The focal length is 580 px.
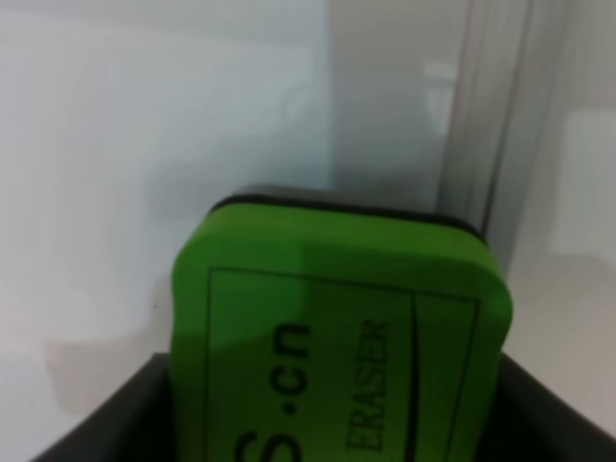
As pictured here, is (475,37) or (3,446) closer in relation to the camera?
(475,37)

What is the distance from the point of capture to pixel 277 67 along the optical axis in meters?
0.12

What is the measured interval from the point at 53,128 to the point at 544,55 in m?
0.11

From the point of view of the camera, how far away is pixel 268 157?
13.2cm

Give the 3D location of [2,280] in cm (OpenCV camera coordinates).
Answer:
(-7.9, 1.2, 15.2)

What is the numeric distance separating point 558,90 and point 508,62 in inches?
0.49

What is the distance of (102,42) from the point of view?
0.12 metres

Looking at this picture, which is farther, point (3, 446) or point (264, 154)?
point (3, 446)

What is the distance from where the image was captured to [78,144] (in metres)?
0.14

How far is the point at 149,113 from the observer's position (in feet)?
0.43

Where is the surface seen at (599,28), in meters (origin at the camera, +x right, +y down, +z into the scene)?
(0.057, -0.040, 0.117)

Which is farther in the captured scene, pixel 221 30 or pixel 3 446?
pixel 3 446

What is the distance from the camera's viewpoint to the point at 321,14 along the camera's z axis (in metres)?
0.12

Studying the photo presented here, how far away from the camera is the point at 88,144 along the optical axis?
0.441 ft

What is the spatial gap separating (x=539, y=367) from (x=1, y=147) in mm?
142

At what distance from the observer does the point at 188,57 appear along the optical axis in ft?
0.41

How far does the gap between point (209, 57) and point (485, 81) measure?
5.8 centimetres

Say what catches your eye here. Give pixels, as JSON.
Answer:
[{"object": "eraser", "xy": [337, 328]}]
